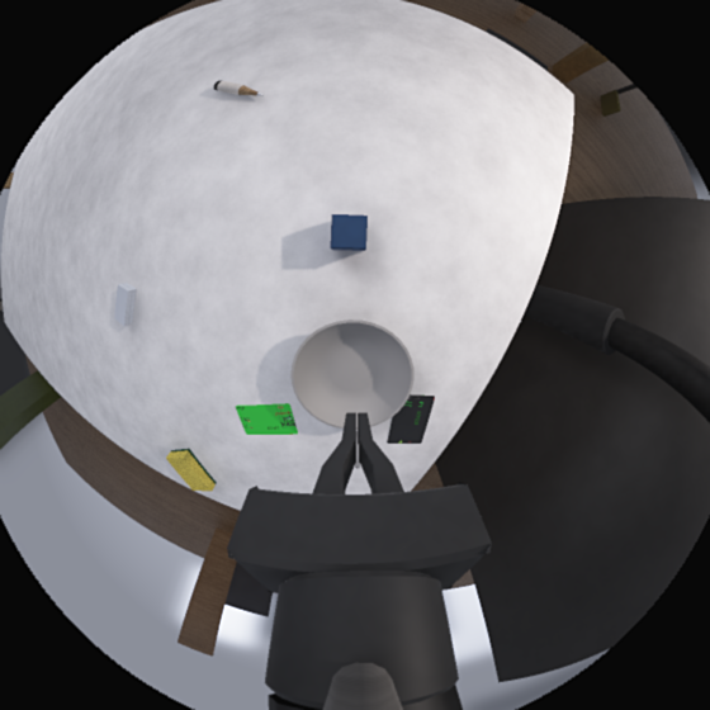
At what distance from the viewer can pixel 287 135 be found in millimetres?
186

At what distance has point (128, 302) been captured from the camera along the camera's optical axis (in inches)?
9.36

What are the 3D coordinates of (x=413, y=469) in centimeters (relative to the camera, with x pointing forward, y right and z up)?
(36.4, 9.8, -19.1)

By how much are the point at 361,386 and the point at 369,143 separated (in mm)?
289

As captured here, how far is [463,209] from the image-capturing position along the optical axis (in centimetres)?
22.2

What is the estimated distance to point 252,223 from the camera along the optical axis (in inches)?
8.93

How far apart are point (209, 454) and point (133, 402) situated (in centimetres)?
18.7

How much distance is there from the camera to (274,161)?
0.654 ft

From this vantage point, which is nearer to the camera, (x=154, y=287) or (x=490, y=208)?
(x=490, y=208)

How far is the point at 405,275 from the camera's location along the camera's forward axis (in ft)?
0.828

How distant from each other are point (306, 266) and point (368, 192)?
10.7cm

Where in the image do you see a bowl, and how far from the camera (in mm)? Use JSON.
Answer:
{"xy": [353, 373], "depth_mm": 291}

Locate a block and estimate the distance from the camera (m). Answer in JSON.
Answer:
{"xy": [349, 232], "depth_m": 0.205}

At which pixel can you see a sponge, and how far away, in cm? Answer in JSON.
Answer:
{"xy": [190, 469], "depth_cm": 34.1}

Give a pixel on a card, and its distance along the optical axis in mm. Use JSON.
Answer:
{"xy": [411, 420], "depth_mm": 323}

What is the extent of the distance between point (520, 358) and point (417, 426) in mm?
506

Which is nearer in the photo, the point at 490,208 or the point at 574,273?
the point at 490,208

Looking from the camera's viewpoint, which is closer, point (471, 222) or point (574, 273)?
point (471, 222)

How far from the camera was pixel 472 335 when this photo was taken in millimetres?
278

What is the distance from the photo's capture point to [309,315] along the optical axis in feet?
0.879

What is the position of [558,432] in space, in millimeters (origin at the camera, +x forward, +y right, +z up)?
(400, 470, -180)
